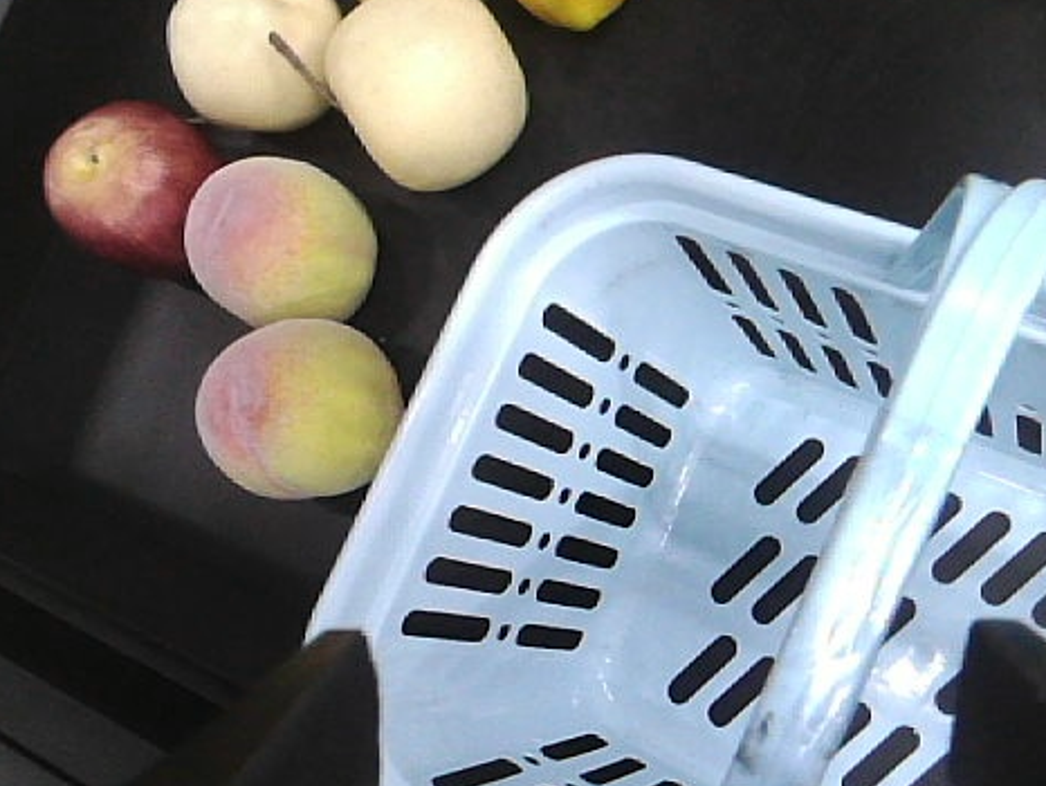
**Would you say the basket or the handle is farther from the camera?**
The basket.

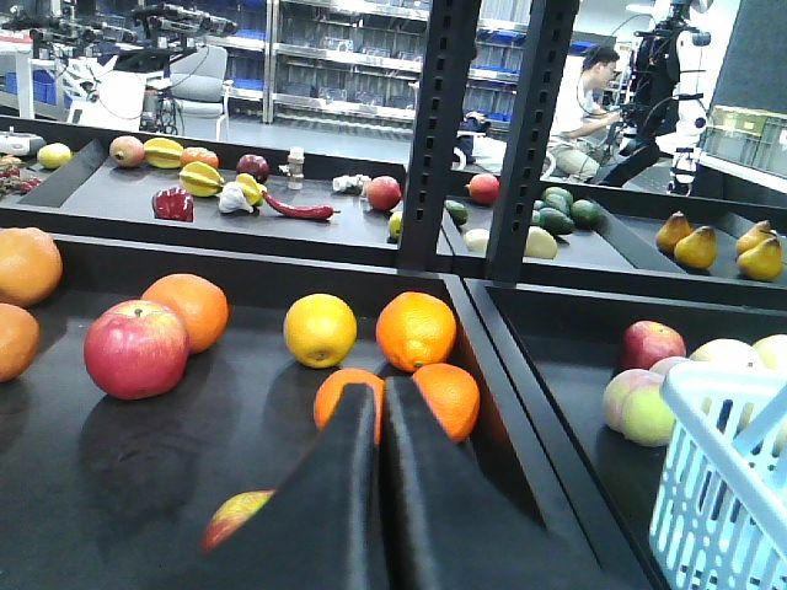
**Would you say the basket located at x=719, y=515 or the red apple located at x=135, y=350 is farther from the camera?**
The red apple.

